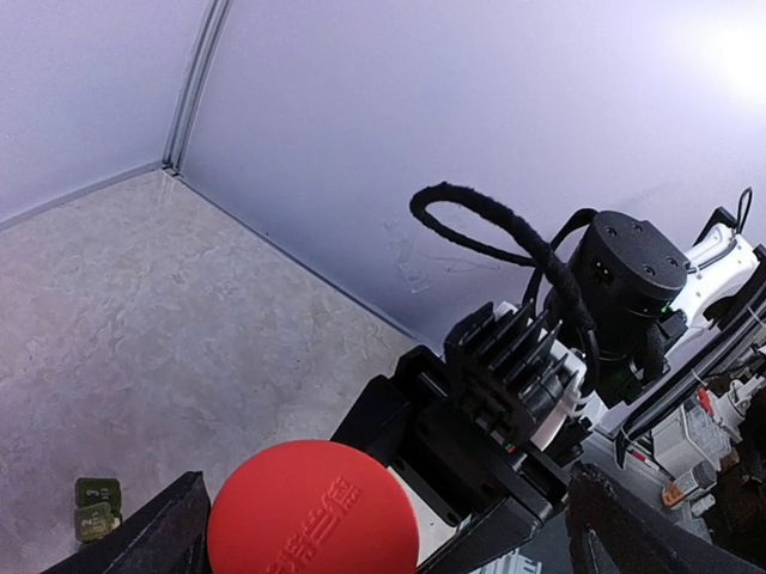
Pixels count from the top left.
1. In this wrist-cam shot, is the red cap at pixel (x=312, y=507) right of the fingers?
no
